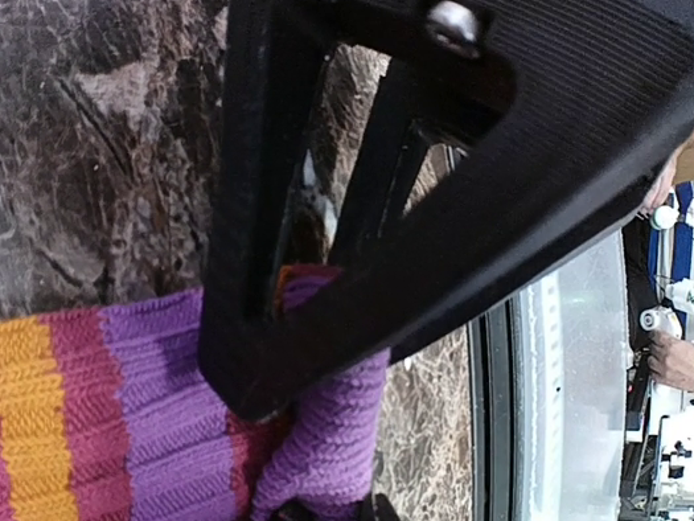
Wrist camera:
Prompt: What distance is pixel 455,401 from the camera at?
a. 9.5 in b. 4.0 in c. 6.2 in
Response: c

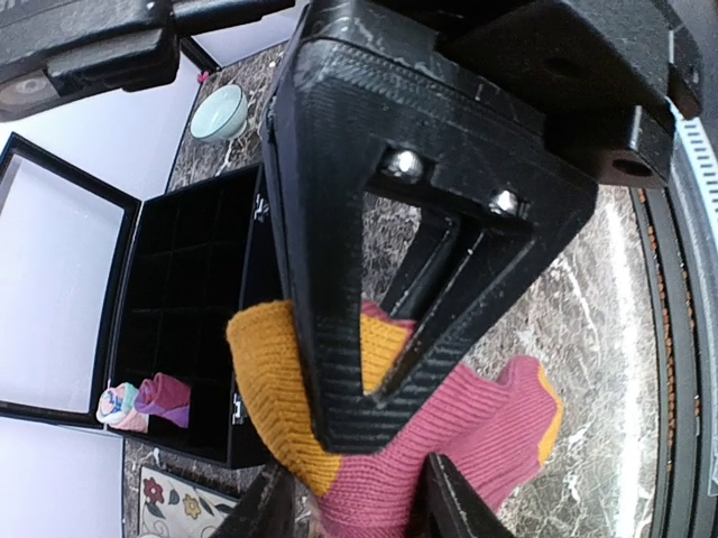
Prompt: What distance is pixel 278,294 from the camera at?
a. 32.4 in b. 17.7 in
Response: b

